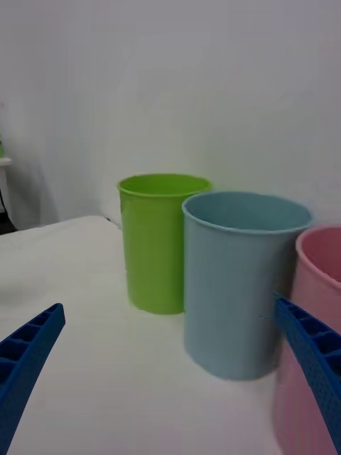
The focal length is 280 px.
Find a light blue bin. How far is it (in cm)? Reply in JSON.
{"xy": [244, 281], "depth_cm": 31.6}
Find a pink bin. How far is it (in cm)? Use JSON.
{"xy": [302, 391], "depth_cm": 25.1}
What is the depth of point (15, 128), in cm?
162.8
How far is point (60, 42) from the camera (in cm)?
89.9
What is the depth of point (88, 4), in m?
0.713
